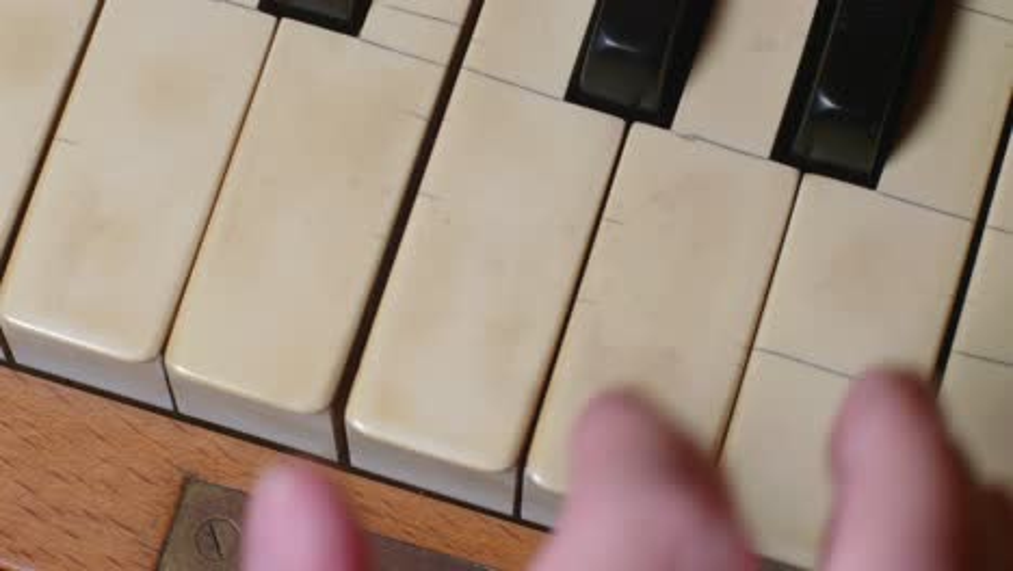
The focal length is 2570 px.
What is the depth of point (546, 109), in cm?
33.9
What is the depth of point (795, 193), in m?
0.34
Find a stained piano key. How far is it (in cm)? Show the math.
Position in the image: (297, 236)
Edge pixels: (237, 427), (371, 16)
Span in the image = √((371 − 237)² + (427 − 16)²) = 432 px
Physical span ≈ 5.6 cm
Distance from the camera = focal length × physical span ÷ span in the image = 2570 × 5.6 ÷ 432 = 33.3 cm
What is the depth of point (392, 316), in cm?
32.8
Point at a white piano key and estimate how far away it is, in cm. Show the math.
Position in the image: (481, 293)
Edge pixels: (421, 483), (542, 98)
Span in the image = √((542 − 421)² + (483 − 98)²) = 404 px
Physical span ≈ 5.2 cm
Distance from the camera = focal length × physical span ÷ span in the image = 2570 × 5.2 ÷ 404 = 33.1 cm
